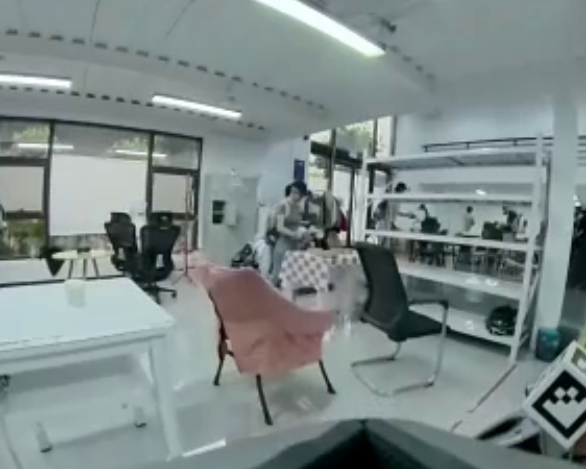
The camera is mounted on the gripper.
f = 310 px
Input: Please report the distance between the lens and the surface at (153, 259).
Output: 322 cm
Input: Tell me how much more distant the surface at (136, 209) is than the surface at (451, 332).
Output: 180 cm
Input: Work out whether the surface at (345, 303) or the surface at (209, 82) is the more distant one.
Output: the surface at (209, 82)
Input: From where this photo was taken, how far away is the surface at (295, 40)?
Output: 248 cm
